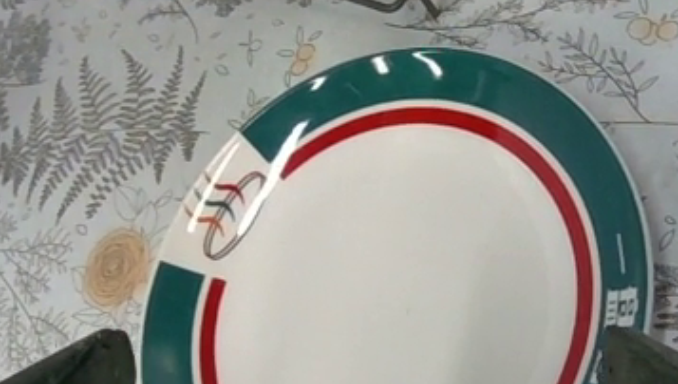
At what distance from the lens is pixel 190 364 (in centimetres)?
32.8

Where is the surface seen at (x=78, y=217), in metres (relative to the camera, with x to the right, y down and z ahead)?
(-0.131, 0.013, 0.420)

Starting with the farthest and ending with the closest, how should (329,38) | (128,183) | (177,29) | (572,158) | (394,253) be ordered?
(177,29) → (128,183) → (329,38) → (394,253) → (572,158)

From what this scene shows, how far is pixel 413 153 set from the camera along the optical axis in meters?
0.324

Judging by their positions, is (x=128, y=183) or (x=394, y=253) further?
(x=128, y=183)

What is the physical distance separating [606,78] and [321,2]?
0.147 meters

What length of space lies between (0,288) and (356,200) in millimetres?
212

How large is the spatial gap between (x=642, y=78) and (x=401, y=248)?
0.353ft

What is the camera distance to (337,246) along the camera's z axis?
327 millimetres

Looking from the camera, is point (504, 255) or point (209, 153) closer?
point (504, 255)

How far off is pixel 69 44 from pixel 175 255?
0.197m

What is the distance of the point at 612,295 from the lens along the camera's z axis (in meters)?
0.251

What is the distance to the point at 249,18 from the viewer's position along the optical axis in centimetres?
41.3

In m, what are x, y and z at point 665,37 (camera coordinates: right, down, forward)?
(0.118, -0.056, 0.296)

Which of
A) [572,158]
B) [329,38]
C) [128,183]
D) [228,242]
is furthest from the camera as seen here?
[128,183]

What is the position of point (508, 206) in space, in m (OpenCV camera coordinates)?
(0.062, 0.005, 0.298)

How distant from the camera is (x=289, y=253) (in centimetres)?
33.5

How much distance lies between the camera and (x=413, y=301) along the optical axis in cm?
30.3

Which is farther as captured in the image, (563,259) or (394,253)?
(394,253)

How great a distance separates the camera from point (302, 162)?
1.128 feet

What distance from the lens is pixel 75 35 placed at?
0.484 meters

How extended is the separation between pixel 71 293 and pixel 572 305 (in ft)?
0.807

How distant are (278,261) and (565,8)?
15.2 centimetres
